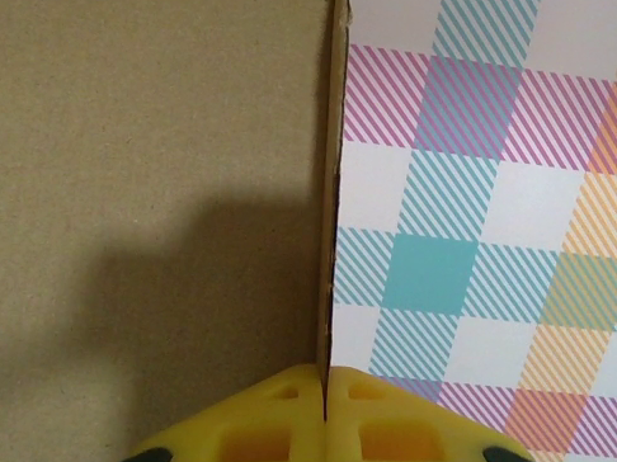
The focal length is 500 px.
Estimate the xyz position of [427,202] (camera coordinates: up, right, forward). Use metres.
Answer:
(0.029, 0.119, 0.499)

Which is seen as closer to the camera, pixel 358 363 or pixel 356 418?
pixel 356 418

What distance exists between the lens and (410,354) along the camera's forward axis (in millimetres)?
567

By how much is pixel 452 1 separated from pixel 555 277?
0.31 m

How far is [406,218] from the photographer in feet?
1.66

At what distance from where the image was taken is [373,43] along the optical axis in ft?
1.44

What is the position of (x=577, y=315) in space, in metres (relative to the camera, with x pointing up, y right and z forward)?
(-0.094, 0.298, 0.551)

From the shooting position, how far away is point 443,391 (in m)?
0.59

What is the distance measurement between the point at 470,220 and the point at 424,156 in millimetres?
85

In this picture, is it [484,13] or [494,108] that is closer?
[484,13]

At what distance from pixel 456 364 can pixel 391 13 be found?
0.39m

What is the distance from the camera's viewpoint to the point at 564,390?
590 millimetres

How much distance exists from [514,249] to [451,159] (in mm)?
124

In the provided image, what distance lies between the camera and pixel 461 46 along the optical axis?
44.3 cm

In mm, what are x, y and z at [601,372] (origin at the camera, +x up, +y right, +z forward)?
(-165, 342, 581)

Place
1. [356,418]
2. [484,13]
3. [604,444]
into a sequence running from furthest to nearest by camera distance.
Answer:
[604,444]
[484,13]
[356,418]

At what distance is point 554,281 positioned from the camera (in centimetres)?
53.5

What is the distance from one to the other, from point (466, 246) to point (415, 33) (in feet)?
0.72

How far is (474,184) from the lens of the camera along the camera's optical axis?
19.41 inches

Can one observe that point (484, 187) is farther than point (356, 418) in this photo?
Yes

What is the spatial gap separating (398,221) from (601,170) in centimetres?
20.9

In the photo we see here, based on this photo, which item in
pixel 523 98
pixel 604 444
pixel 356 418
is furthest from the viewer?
pixel 604 444

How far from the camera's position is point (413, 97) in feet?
1.51
